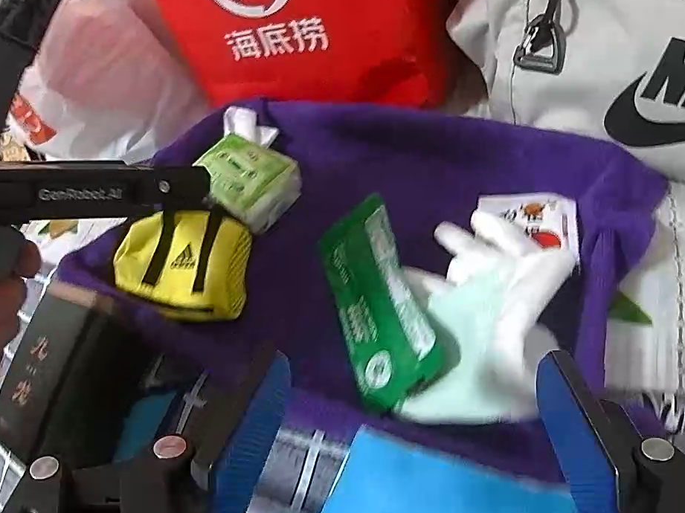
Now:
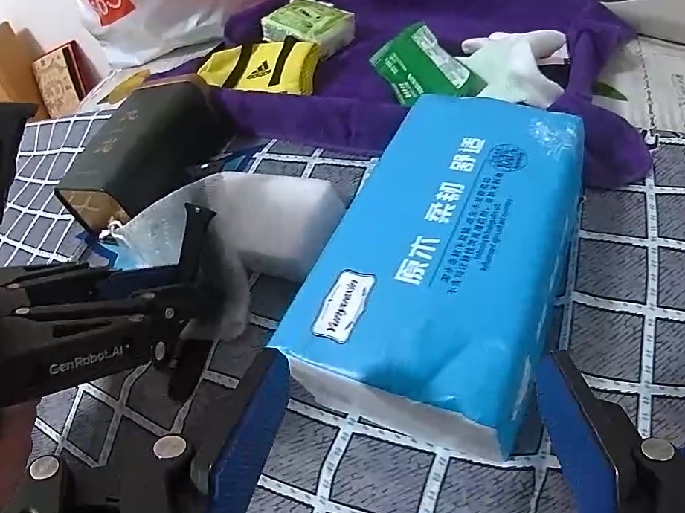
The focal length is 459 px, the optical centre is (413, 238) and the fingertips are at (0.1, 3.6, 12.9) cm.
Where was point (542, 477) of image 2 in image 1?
out of view
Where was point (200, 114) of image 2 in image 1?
[116, 334]
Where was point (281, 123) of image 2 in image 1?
[209, 357]
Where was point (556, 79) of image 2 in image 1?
[561, 321]
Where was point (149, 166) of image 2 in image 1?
[68, 420]
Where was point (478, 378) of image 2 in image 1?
out of view
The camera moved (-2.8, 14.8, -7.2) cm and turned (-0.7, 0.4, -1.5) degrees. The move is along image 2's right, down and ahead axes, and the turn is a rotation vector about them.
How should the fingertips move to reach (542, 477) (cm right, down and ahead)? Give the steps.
Same point in image 1: out of view, so can't triangulate
Depth by eye ≈ 15.3 cm
Right of the camera ≈ 4.9 cm
Down from the camera ≈ 9.1 cm
Offset = (right, down, depth) - fingertips = (4.9, 9.1, 15.3) - (0.1, 3.6, 12.9) = (4.8, 5.5, 2.4) cm
If I closed now, would that point be between the fingertips? no
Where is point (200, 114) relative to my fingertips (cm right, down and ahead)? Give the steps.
Same point in image 1: (116, 334)
Lens distortion: too large to triangulate
Depth by eye ≈ 30.1 cm
Right of the camera ≈ -15.5 cm
Down from the camera ≈ -9.0 cm
Offset = (right, down, depth) - fingertips = (-15.5, -9.0, 30.1) - (0.1, 3.6, 12.9) = (-15.6, -12.6, 17.2) cm
If I closed now, would that point be between the fingertips? no
